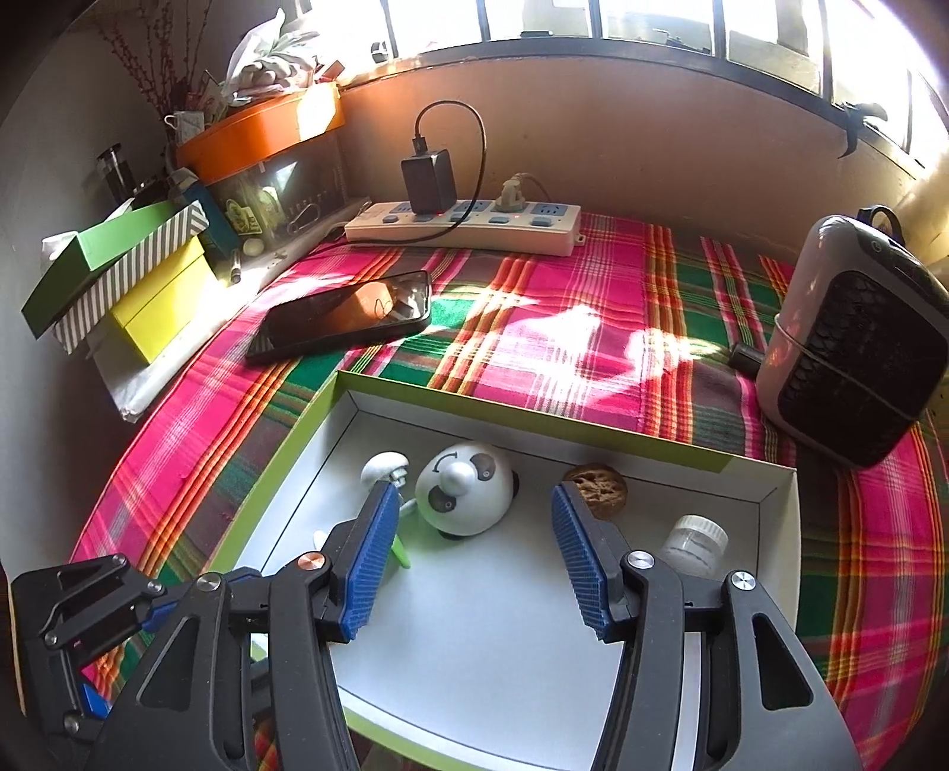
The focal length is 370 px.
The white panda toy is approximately five centimetres in width.
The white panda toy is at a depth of fifteen centimetres.
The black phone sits twenty-six centimetres from the camera.
